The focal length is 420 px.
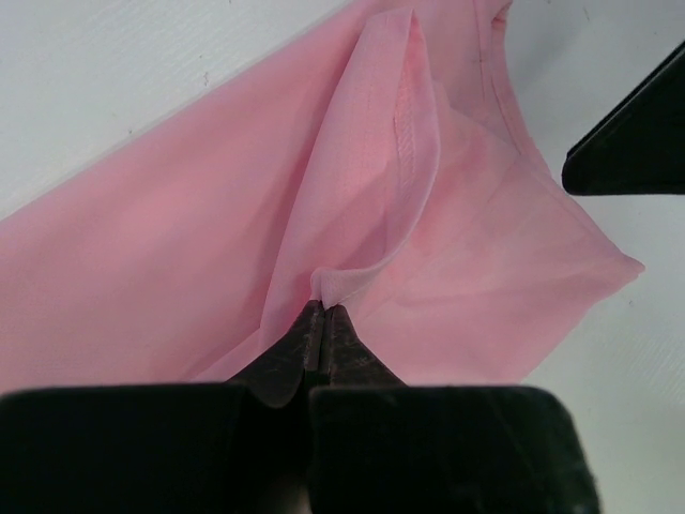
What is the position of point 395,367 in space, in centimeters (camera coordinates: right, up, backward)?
(2.5, -5.2, -20.8)

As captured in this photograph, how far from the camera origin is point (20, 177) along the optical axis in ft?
0.500

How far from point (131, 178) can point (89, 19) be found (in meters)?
0.060

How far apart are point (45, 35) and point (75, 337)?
0.112 m

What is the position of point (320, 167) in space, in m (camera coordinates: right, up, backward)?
(-0.011, 0.040, -0.177)

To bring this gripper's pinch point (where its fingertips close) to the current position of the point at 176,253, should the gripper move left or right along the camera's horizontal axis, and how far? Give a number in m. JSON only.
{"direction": "left", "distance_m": 0.064}

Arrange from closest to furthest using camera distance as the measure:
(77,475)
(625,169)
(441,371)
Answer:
1. (77,475)
2. (625,169)
3. (441,371)

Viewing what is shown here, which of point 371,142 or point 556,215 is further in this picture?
point 556,215

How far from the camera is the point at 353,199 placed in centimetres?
17.8

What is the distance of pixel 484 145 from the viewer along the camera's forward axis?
0.222 metres

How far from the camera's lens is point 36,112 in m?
0.153

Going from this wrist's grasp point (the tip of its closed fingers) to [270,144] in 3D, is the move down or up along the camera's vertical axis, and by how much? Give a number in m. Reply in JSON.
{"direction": "up", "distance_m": 0.068}

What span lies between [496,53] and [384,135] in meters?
0.093

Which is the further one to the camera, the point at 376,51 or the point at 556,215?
the point at 556,215

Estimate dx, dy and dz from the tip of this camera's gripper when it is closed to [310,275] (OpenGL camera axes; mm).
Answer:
(-8, 11, -16)

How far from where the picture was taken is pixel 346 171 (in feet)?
0.584

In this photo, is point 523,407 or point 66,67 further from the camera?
point 66,67

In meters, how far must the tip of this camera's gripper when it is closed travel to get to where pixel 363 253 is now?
0.038

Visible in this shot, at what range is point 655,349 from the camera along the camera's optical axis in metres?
0.295

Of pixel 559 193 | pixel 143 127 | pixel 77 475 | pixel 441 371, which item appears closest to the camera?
pixel 77 475

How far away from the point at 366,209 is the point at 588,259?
0.153 metres

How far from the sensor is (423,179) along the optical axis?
7.38 inches

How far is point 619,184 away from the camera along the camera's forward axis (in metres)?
0.140

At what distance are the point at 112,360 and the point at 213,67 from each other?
126 mm

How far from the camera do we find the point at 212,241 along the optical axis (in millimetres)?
176

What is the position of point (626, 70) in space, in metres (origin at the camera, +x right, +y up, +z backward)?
(0.178, 0.122, -0.263)

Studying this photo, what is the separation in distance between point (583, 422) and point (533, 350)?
0.079 m
